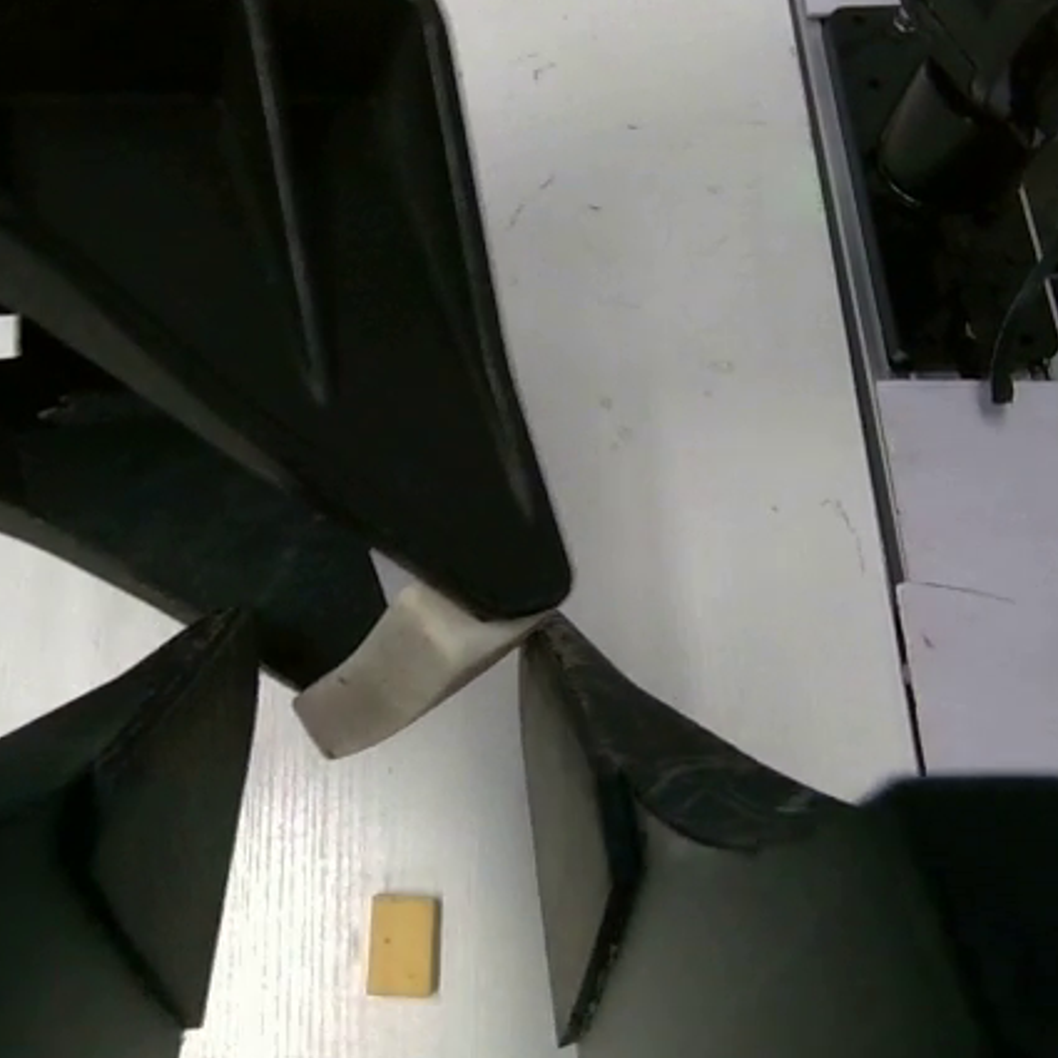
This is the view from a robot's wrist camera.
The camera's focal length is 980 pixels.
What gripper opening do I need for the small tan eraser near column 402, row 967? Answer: 2.2 centimeters, roughly.
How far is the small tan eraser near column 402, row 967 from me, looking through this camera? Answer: Estimated at 33.1 centimeters.
